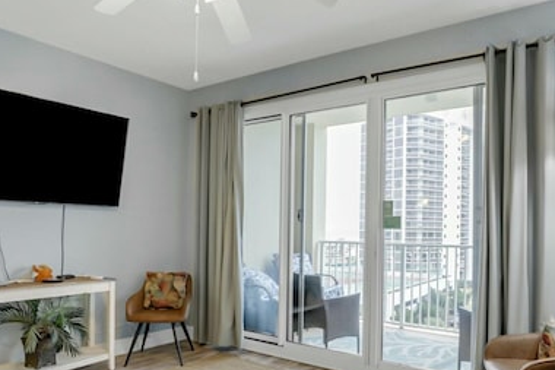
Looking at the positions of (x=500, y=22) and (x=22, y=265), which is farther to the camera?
(x=22, y=265)

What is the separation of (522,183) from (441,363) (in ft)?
4.69

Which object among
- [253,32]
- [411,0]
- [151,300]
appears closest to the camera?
[411,0]

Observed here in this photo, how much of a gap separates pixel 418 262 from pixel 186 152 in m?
2.75

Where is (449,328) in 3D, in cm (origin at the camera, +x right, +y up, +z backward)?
(128, -107, -322)

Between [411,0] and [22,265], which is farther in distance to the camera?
[22,265]

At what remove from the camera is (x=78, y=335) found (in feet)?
12.9

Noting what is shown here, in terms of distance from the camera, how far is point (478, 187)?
3.03 meters

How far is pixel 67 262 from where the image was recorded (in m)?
3.93

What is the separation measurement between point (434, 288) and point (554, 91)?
5.14ft

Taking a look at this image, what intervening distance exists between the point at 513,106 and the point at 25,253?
12.2 feet

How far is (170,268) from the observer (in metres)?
4.74

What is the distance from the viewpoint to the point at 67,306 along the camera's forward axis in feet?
12.6

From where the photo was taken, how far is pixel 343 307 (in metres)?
3.72

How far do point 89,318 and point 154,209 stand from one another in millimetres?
1187

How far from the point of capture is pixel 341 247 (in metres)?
3.80

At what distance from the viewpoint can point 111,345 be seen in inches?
146

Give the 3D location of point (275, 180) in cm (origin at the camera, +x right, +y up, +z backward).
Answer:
(-1, 3, -430)

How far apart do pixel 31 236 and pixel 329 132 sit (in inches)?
101

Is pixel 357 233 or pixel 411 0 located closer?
pixel 411 0

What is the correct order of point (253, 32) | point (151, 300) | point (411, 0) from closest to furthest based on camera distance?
point (411, 0), point (253, 32), point (151, 300)

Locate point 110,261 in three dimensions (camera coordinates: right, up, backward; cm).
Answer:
(-151, -71, -423)

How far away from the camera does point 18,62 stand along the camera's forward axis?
12.2 feet
